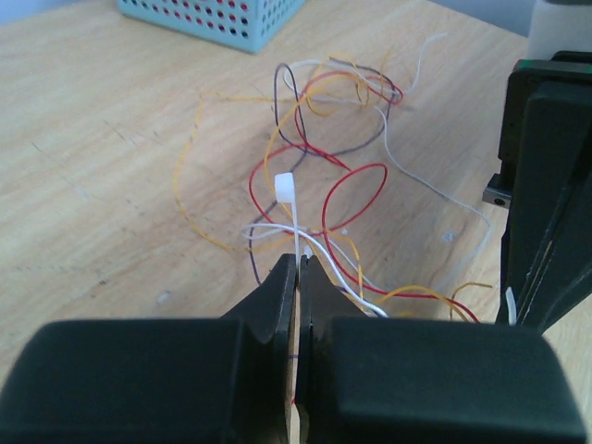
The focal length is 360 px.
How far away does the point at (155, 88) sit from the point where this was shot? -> The depth is 0.372 m.
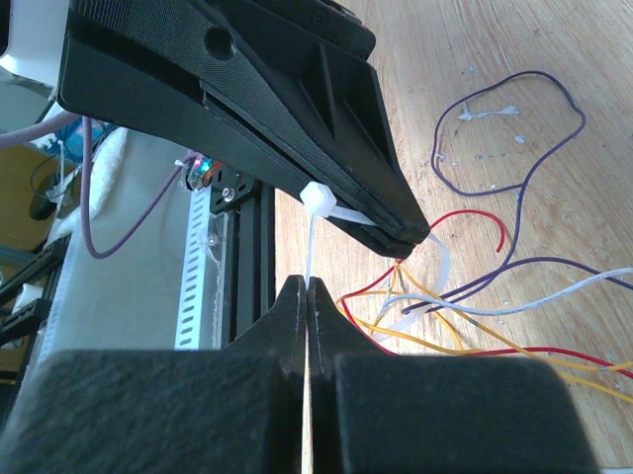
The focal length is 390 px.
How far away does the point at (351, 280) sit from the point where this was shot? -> The depth is 0.283 m.
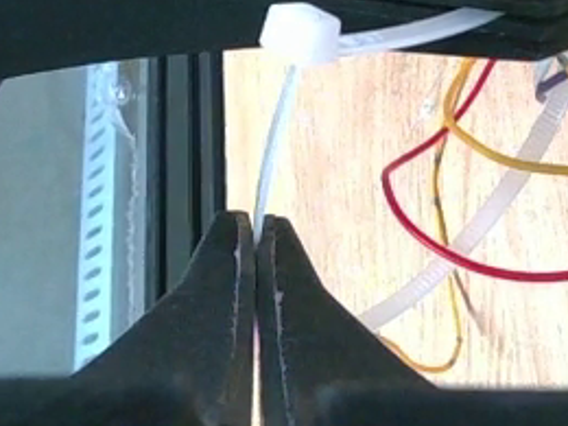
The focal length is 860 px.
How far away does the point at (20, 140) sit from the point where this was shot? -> The depth is 0.570 m.
